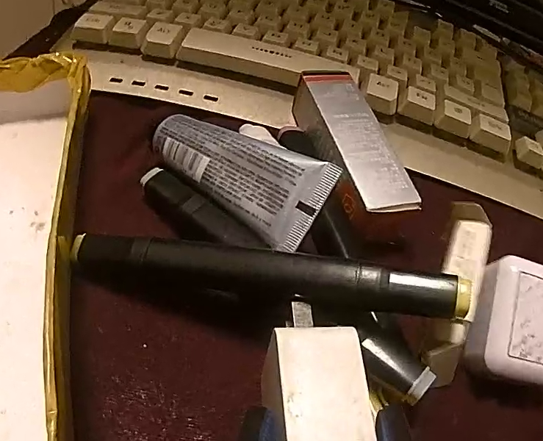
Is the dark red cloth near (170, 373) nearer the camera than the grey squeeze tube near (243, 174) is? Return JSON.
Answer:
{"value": true}
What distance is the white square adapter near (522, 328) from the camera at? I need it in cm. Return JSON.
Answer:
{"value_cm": 14.5}
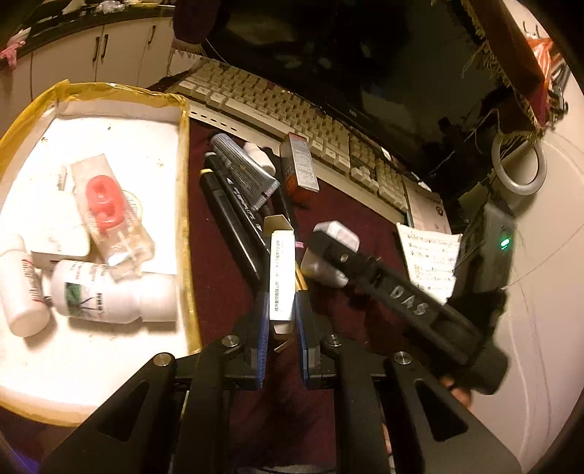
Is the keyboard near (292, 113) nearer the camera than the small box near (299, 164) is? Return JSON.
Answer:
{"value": false}
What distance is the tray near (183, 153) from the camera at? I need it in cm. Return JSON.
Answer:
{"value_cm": 16.0}
